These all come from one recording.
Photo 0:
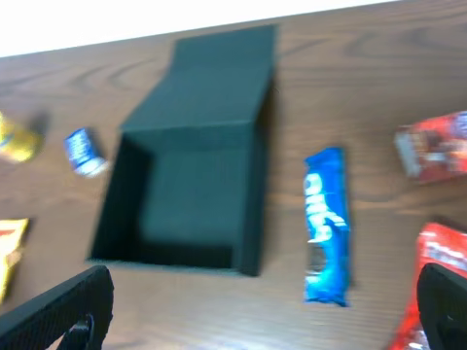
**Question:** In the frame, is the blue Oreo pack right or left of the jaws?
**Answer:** Right

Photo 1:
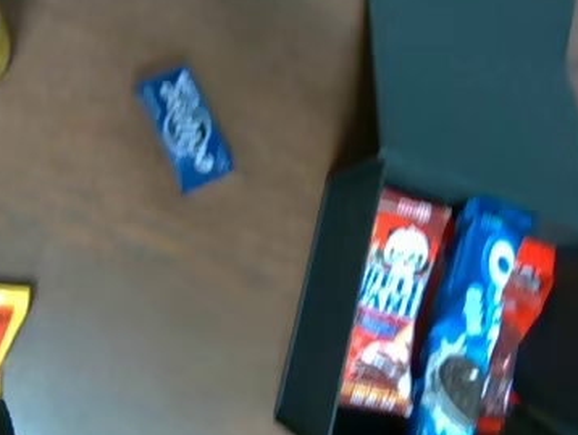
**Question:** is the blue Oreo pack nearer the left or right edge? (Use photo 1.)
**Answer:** Left

